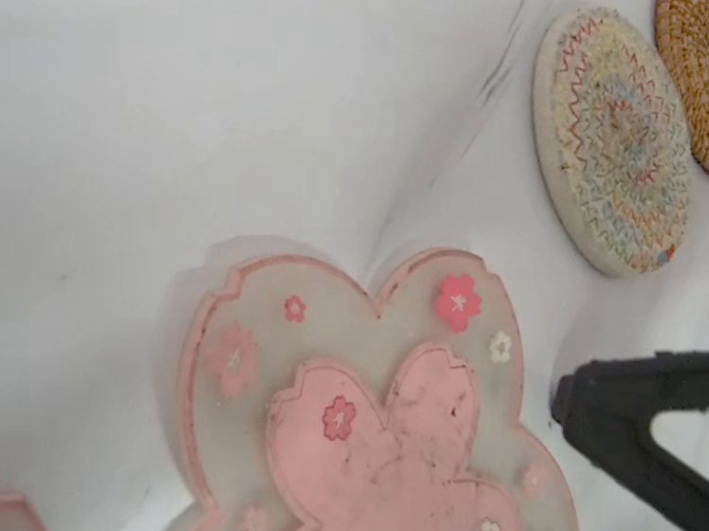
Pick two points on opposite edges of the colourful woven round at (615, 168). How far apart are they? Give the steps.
True size ≈ 10.2 cm
Edges: (595, 8), (629, 273)
Size in the image = √((629 - 595)² + (273 - 8)²) = 267 px
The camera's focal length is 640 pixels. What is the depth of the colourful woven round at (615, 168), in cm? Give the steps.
Distance = focal length · true size / size in the image = 640 · 10.2 / 267 = 24.4 cm
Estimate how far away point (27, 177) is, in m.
0.130
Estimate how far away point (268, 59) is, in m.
0.168
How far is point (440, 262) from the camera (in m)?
0.195
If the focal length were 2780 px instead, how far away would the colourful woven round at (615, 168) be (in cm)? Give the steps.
Distance = focal length · true size / size in the image = 2780 · 10.2 / 267 = 106.2 cm
